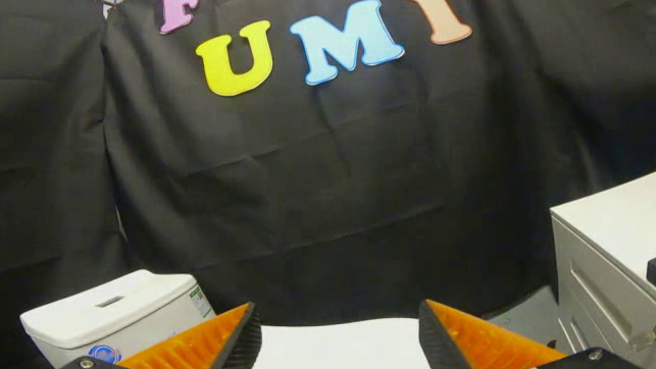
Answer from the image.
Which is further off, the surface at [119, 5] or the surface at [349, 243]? The surface at [119, 5].
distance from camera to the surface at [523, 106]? 100.8 cm.
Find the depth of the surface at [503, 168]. 105.8 cm.
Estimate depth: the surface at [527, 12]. 89.2 cm.
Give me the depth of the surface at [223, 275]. 116.9 cm.
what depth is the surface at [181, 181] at 120.5 cm.
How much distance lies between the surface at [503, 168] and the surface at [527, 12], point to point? 67.5 cm.
